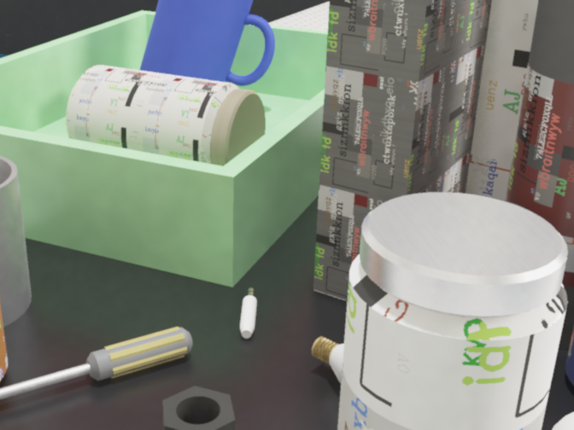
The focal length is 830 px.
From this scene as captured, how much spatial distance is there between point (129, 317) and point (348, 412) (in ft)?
0.710

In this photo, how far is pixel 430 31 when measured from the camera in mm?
429

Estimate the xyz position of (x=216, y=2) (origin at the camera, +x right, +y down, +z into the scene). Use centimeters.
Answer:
(-6.5, -19.5, 75.5)

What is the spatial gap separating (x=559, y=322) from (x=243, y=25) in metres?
0.582

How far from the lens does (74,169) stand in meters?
0.530

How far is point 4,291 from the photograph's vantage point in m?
0.461

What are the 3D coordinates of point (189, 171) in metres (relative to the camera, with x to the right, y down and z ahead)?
(-0.059, -0.026, 0.498)

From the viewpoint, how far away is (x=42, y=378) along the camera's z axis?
40.9cm

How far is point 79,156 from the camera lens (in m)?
0.525

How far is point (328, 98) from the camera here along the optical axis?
0.464 m

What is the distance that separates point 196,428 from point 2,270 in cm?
16.0

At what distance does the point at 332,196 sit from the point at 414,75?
91 millimetres

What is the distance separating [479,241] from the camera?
0.897ft

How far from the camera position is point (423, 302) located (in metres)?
0.259

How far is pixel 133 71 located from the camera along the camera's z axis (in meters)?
0.657

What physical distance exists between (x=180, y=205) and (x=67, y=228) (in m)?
0.094

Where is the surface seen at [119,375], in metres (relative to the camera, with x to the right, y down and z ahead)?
(-0.088, 0.084, 0.429)

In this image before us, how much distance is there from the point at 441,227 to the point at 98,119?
1.356 feet
